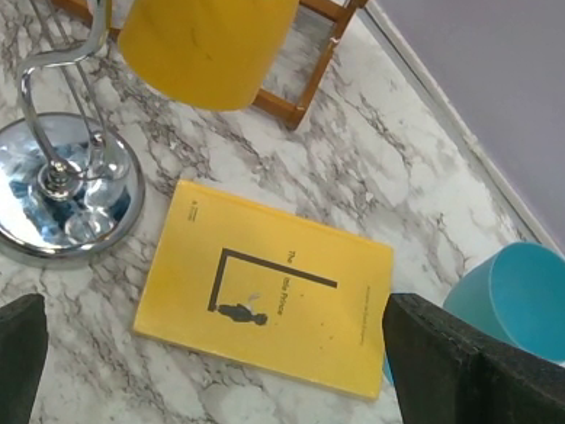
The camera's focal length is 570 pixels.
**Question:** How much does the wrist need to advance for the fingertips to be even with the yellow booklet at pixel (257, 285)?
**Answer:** The yellow booklet at pixel (257, 285): 7.9 inches.

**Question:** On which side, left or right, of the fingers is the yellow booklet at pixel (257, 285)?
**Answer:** Right!

